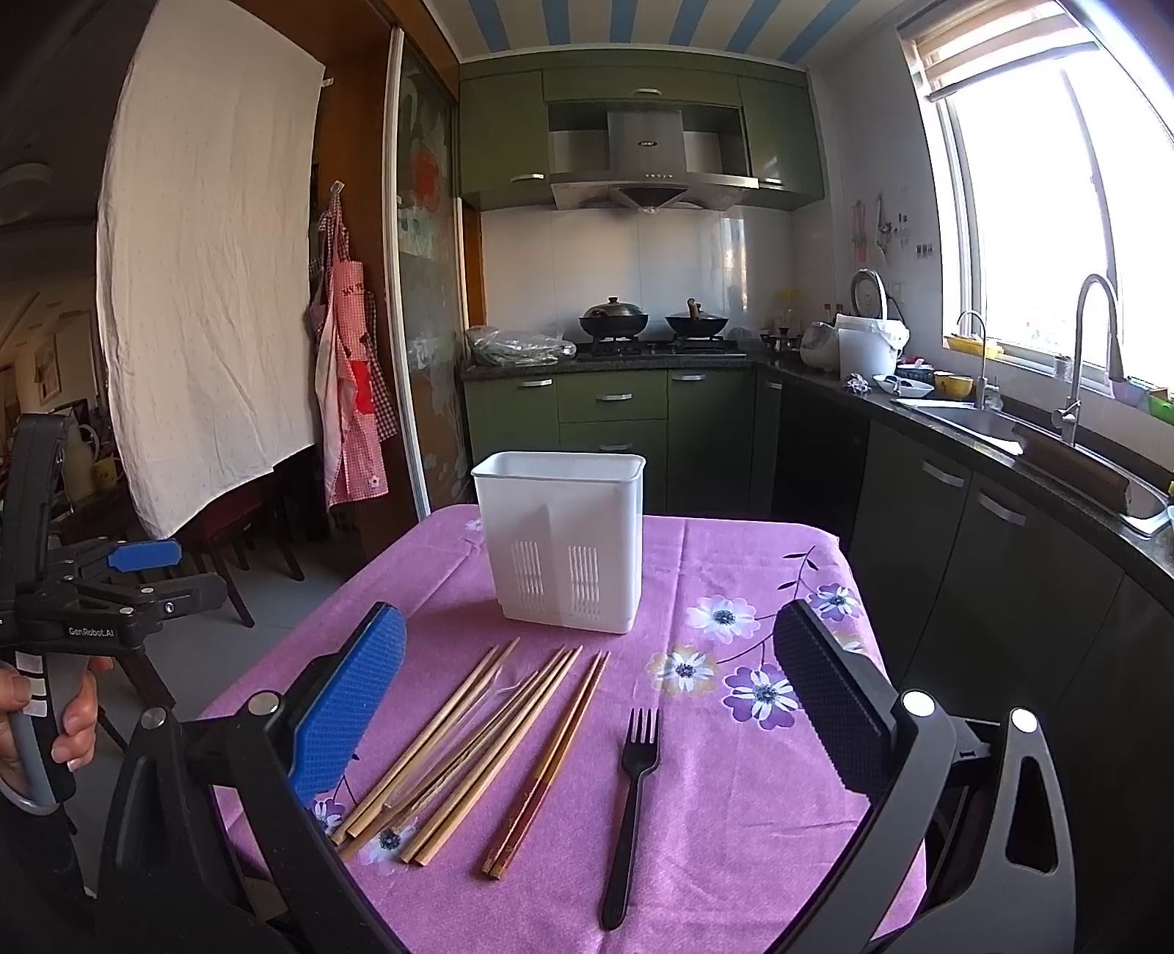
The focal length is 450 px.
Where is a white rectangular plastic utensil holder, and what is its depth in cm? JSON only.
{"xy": [560, 518], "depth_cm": 37.1}
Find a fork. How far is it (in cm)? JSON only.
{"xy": [642, 750], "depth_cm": 28.1}
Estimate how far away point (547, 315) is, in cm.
225.1
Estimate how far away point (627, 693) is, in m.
0.339
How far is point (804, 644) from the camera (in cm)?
9.1
